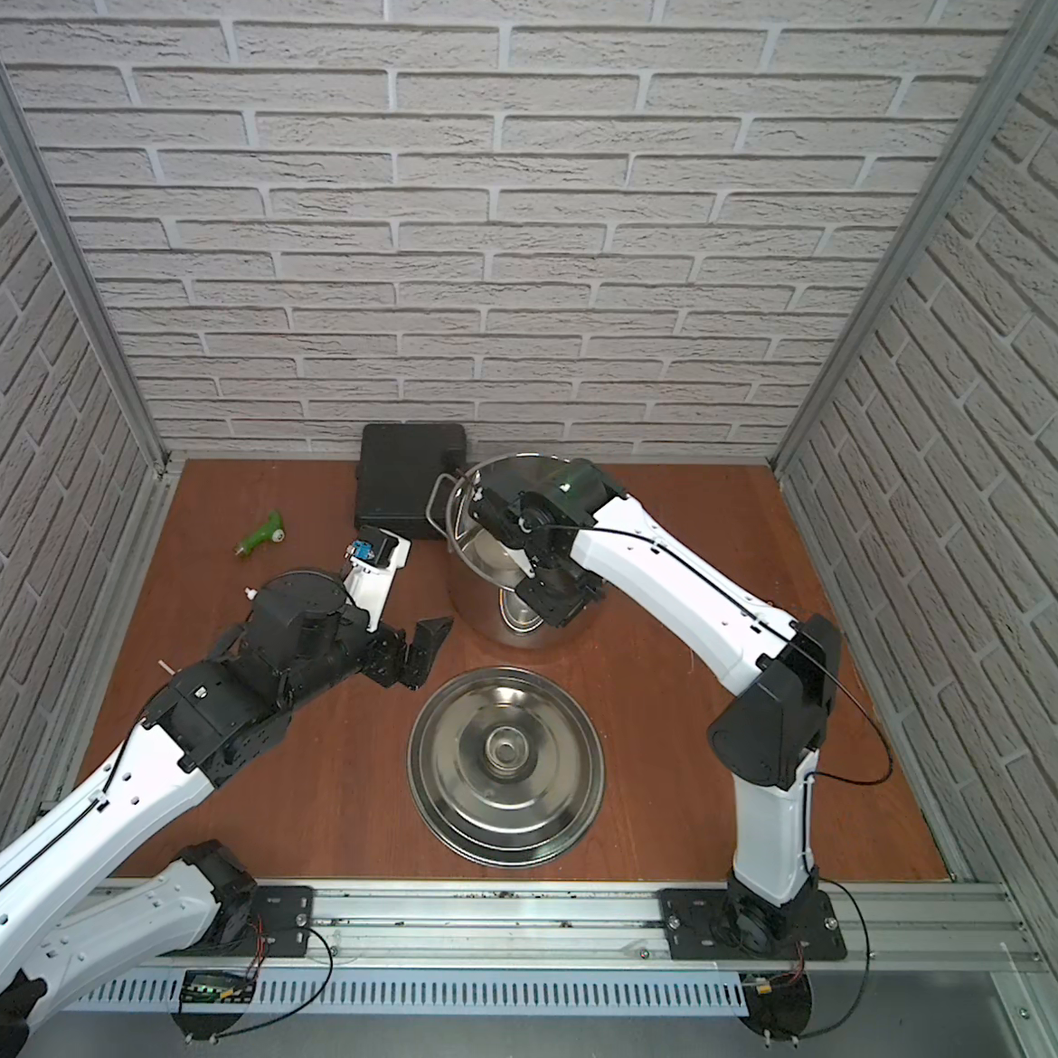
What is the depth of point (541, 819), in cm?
81.5
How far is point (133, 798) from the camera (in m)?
0.45
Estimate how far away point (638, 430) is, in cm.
122.3
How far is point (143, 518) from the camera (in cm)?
119.5
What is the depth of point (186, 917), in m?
0.60
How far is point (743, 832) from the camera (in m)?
0.63
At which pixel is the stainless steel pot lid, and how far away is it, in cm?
(507, 763), 85.8 cm
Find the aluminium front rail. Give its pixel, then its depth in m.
(399, 928), 0.766 m
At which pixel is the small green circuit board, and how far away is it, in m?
(193, 985), 0.737 m
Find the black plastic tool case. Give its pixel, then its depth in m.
(399, 463), 1.160 m
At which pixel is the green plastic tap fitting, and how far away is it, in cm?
(271, 529), 109.3 cm
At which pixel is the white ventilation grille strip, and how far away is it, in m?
(126, 992), 0.716 m
